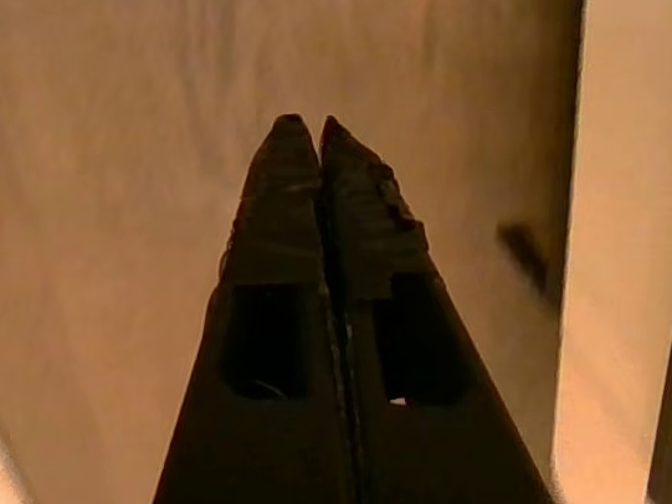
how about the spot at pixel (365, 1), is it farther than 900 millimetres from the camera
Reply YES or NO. NO
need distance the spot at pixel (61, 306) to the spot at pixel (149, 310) Roughly 68 millimetres
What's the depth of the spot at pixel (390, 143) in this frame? Roughly 589 millimetres
